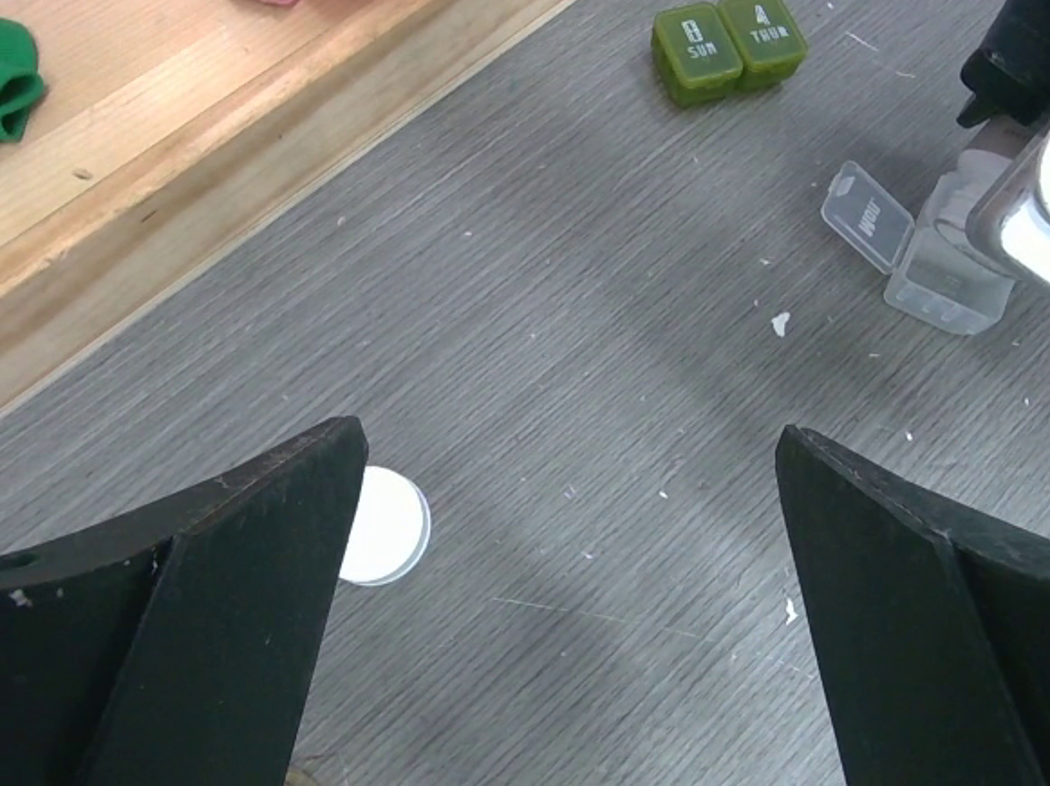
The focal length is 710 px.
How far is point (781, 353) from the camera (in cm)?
27.3
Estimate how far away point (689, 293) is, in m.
0.282
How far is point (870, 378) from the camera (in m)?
0.270
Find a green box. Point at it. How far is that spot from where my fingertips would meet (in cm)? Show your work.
Where the fingertips would meet: at (568, 436), depth ≈ 14.9 cm
Green box: at (696, 55), depth ≈ 29.4 cm
Ahead = object depth - fingertip depth = 29.4 - 14.9 = 14.5 cm
Right of the fingertips ≈ 5.1 cm
Down from the fingertips ≈ -14.2 cm
Straight-line distance = sqrt(ahead^2 + right^2 + down^2) = sqrt(14.5^2 + 5.1^2 + (-14.2)^2) = 20.9 cm
